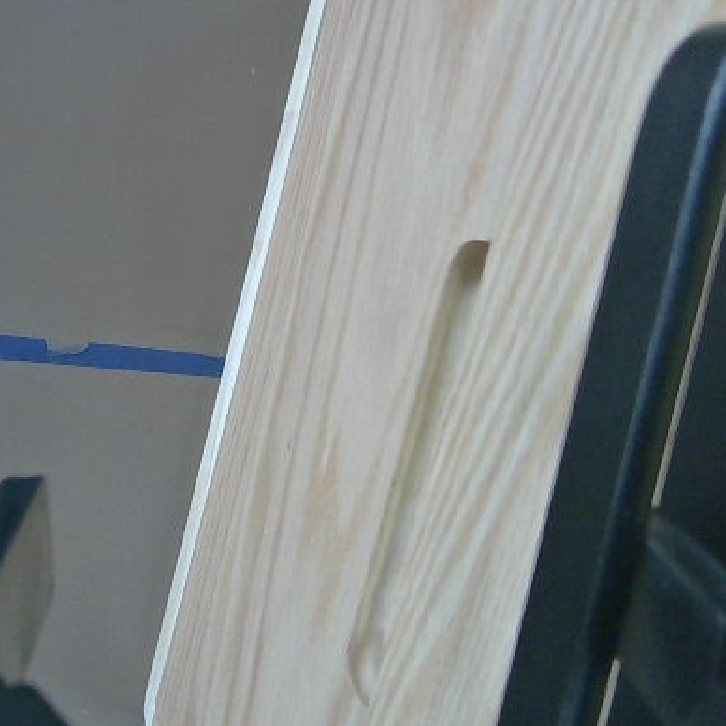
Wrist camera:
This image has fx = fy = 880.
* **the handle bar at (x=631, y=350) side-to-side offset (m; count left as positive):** -0.043
